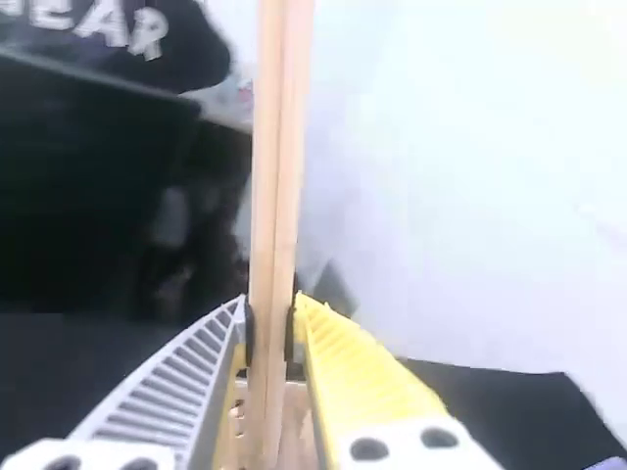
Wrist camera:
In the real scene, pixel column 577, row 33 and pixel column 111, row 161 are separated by 715mm, point to point.
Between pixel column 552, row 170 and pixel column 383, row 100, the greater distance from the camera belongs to pixel column 383, row 100.
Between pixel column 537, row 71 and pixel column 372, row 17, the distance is 539mm.
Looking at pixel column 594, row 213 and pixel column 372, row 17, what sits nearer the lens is pixel column 594, row 213.
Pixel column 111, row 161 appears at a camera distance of 651mm.
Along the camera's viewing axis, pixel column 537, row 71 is 722mm out.
